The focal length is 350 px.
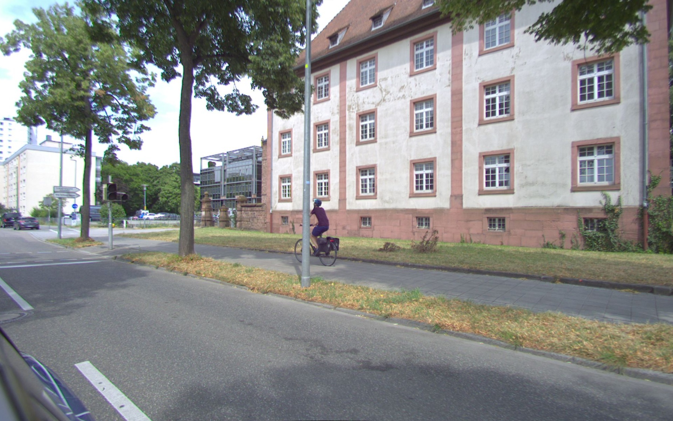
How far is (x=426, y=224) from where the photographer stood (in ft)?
62.2

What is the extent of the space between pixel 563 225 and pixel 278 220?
18246 millimetres

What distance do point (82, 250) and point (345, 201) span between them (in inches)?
553

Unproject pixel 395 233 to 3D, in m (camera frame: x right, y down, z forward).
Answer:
(3.69, 1.34, 19.93)

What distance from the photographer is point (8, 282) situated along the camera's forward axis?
24.5 ft

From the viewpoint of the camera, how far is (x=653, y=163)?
1286 cm

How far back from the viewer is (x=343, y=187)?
888 inches

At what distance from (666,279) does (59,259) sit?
16.8 m

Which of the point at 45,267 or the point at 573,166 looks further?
the point at 573,166

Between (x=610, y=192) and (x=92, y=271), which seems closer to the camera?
(x=92, y=271)

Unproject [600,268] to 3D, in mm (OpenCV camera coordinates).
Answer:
(6095, 1307, 7926)

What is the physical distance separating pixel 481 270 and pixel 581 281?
1929mm

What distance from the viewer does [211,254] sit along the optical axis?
41.3 feet

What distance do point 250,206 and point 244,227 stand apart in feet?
6.06

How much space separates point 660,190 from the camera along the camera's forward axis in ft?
41.7

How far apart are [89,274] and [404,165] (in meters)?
15.4

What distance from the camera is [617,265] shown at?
8.26 m

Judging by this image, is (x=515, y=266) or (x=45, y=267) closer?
(x=515, y=266)

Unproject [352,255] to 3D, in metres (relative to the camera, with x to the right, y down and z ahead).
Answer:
(0.68, 1.41, 11.10)

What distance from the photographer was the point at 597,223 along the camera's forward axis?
1406cm

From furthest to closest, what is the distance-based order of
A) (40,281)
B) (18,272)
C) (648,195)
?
(648,195)
(18,272)
(40,281)

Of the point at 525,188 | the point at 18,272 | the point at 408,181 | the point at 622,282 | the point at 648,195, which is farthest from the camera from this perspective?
the point at 408,181

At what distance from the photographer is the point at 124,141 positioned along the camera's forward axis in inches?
808
